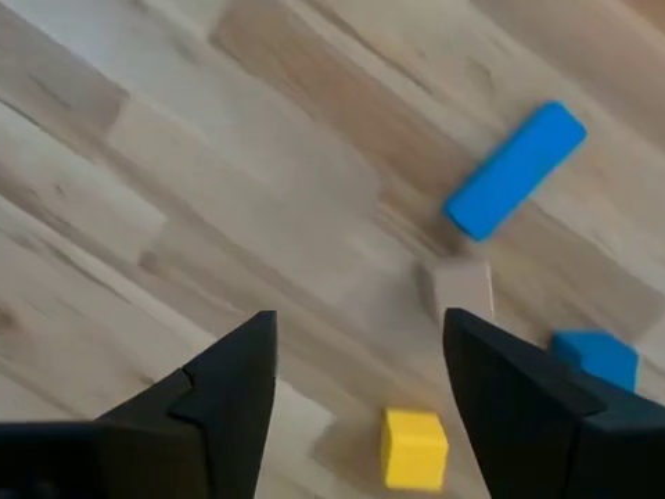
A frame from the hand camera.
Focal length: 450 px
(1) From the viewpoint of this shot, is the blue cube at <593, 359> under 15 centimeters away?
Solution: No
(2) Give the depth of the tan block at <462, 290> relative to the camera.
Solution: 22.3 centimeters
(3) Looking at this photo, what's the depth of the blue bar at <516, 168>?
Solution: 22.7 centimeters
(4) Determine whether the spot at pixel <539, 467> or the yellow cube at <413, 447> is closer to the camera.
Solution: The spot at pixel <539, 467>
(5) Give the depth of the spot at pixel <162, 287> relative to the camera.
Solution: 25.2 centimeters
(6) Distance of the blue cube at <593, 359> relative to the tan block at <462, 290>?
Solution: 7.7 centimeters
